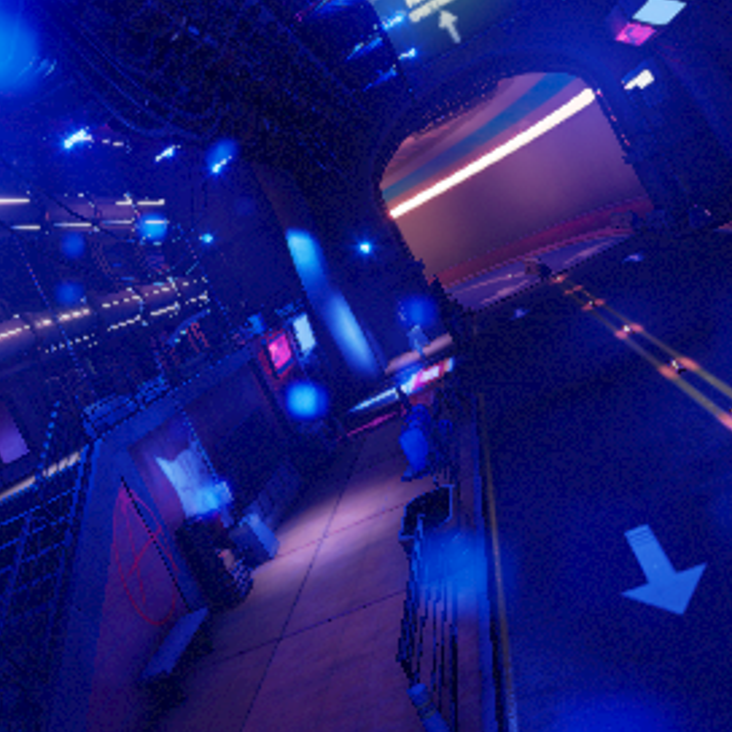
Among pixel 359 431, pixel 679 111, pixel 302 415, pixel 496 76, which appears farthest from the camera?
pixel 496 76

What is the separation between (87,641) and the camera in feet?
46.7

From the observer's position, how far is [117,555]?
1632 cm

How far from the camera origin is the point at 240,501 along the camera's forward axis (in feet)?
78.8

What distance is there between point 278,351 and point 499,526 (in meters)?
17.1

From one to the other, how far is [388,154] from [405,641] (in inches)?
1603

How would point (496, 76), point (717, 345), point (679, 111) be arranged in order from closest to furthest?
point (717, 345), point (679, 111), point (496, 76)

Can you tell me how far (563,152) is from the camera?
6123cm

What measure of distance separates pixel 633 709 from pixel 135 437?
1212 centimetres

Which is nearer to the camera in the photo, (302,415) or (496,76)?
(302,415)

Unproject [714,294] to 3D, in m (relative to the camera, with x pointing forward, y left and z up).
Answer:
(27.28, -9.85, 2.24)

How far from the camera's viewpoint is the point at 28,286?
30.2 meters

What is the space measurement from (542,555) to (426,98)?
37.2 metres

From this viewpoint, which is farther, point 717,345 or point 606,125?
point 606,125

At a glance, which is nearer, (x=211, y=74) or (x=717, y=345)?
(x=211, y=74)

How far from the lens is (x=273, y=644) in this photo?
52.4ft

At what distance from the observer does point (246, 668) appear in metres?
15.4

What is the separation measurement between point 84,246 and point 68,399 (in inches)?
361

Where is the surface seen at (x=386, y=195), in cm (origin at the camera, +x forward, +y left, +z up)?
(7943, -129, 1591)

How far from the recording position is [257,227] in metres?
46.6

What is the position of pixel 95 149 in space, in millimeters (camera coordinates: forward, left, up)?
(41498, 13891, 11106)

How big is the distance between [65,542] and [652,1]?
3149 centimetres

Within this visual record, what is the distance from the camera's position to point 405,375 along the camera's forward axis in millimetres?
40408
